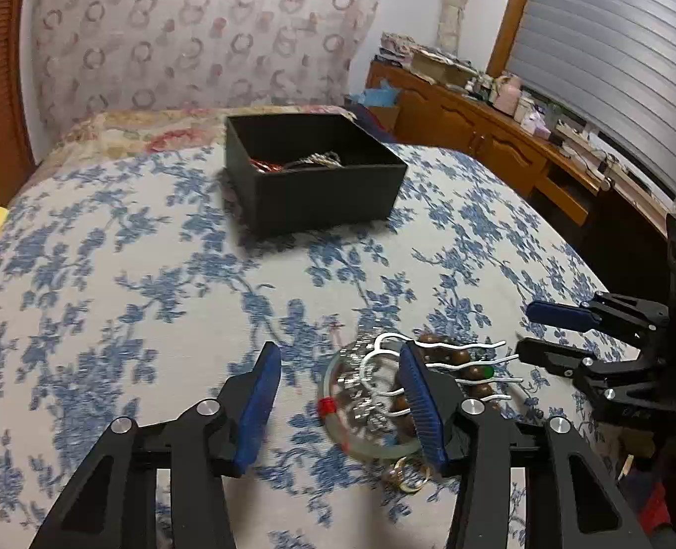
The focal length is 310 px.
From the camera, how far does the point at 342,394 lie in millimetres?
150

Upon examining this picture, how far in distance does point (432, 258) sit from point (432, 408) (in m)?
0.188

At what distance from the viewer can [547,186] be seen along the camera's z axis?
1063 millimetres

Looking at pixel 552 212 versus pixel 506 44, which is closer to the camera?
pixel 552 212

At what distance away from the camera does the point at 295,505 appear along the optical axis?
0.361 ft

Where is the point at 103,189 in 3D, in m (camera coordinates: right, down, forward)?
(-0.238, -0.086, 0.234)

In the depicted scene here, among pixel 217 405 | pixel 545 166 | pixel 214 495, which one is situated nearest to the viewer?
pixel 214 495

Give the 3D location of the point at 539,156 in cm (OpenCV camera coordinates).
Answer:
(88.8, -51.8, 106.2)

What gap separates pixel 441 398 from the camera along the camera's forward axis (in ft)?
0.273

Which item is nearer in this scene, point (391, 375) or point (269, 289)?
point (391, 375)

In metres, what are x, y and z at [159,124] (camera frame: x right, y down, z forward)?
(-0.724, -0.604, 0.978)

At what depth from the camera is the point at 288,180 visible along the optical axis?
0.195 meters

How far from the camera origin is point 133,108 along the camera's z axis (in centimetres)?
140.7

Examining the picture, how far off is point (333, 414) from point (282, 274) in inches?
4.03

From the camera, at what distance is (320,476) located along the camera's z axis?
0.123 meters

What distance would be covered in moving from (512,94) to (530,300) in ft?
5.328

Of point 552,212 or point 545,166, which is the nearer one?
point 545,166

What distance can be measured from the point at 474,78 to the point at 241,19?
149.6 cm

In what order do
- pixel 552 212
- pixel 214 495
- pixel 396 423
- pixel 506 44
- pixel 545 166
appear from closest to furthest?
pixel 214 495 → pixel 396 423 → pixel 545 166 → pixel 552 212 → pixel 506 44

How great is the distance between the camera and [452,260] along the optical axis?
0.839 ft

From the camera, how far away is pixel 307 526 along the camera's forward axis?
10.4 centimetres

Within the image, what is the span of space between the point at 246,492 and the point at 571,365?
0.185m

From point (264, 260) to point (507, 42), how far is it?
215.1cm
